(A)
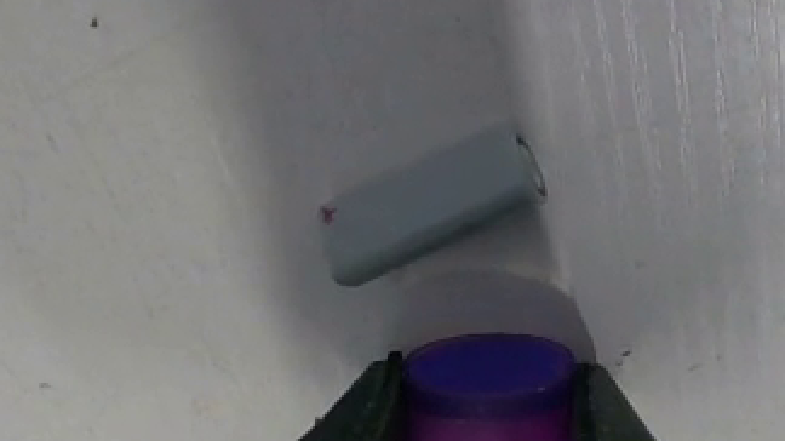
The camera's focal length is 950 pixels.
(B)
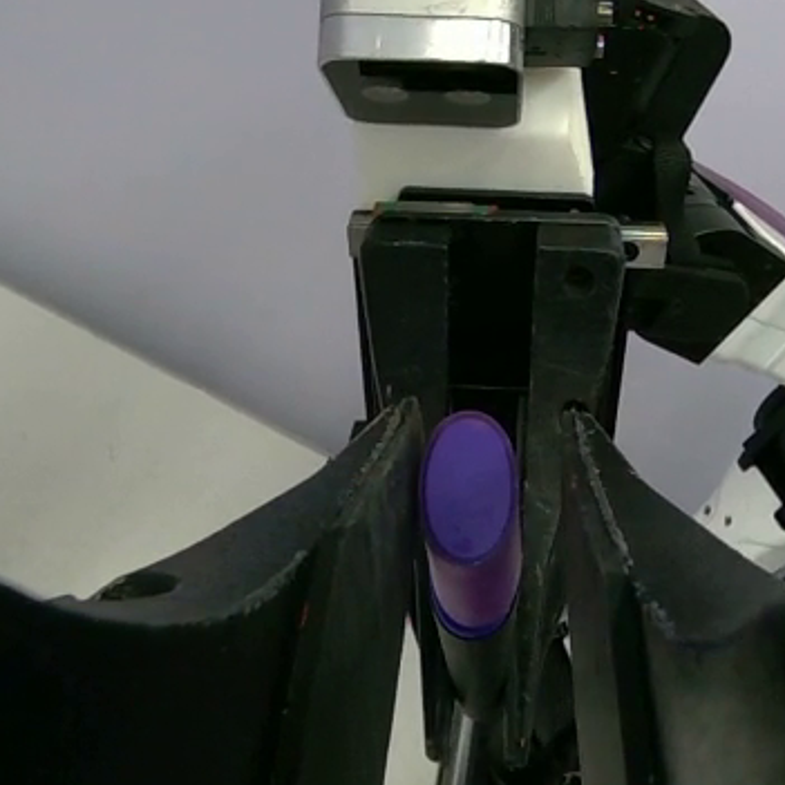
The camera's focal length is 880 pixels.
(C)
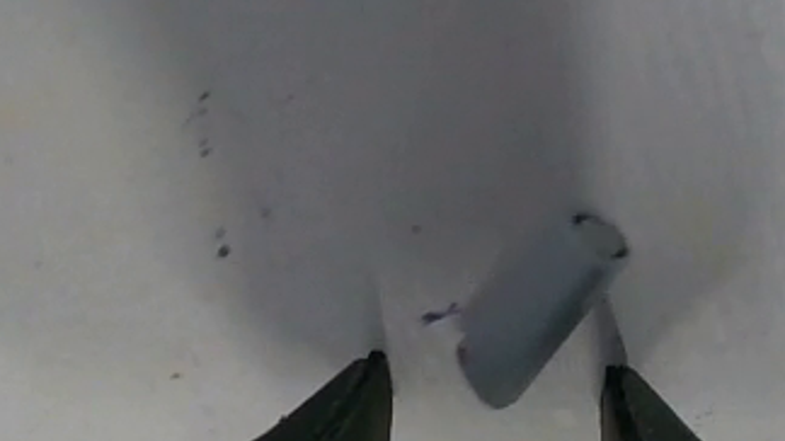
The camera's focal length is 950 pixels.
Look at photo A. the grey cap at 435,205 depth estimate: 13cm.
